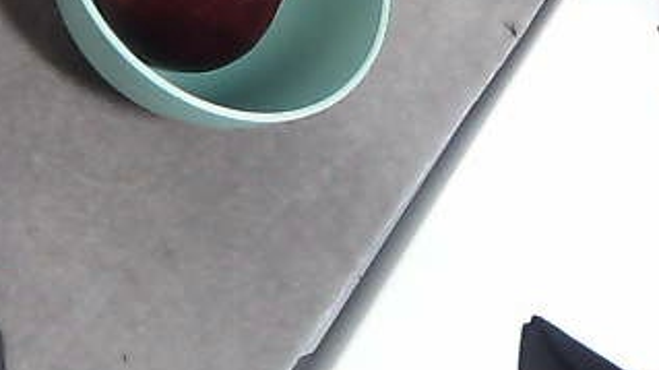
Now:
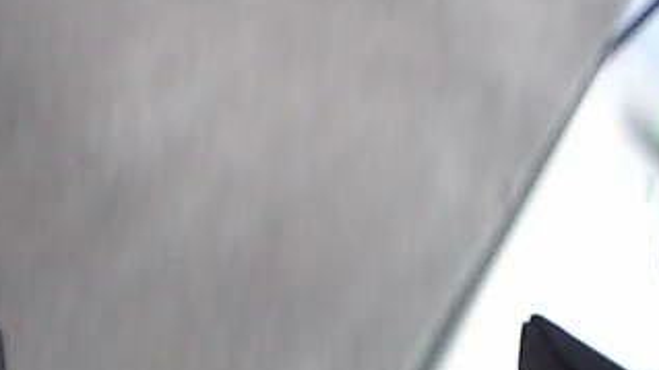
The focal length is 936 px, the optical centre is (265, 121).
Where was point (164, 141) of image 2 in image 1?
out of view
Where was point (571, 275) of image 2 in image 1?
[577, 111]
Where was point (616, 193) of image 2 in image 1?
[627, 32]
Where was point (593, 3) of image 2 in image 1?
out of view
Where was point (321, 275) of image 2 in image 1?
hidden
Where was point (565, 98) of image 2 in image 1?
out of view
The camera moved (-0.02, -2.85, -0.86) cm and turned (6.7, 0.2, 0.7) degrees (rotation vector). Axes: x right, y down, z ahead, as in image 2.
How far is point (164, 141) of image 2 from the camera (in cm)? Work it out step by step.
Same point in image 1: out of view, so can't triangulate
Depth by eye ≈ 37.4 cm
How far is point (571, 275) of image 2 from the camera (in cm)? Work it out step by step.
Same point in image 1: (577, 111)
Lens distortion: small
Without the rotation = (577, 111) rotated by (-6.7, -0.2, -0.7) degrees = (576, 217)
Disparity in y = 217 - 275 = -58 px
Pixels from centre = 217 - 121 = 96 px
Depth = (focal length * move down - pixels from centre * move ahead) / disparity = (936 * (-2.85) - 96 * (-0.86)) / (-58) = (-2667.6 - (-82.56)) / (-58) = -2585.04 / (-58) = 44.6 cm
